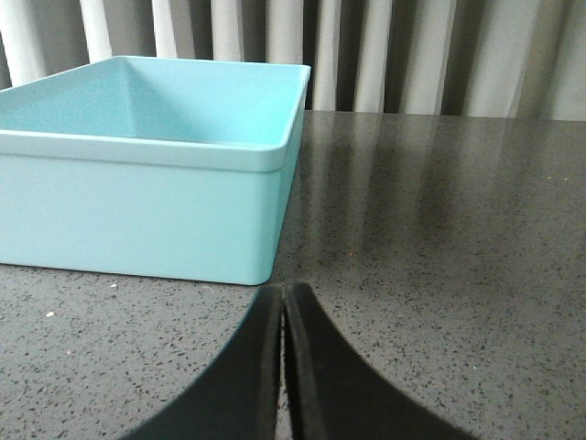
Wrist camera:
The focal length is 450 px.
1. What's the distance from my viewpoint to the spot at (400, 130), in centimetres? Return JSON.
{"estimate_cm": 67.1}
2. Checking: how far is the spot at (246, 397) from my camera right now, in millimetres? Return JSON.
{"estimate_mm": 68}
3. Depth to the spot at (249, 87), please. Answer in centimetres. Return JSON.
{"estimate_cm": 55.5}
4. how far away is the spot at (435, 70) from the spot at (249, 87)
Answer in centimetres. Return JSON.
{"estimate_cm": 34.0}
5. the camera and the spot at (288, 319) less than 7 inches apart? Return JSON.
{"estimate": true}
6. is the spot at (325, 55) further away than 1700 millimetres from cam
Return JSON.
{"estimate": false}
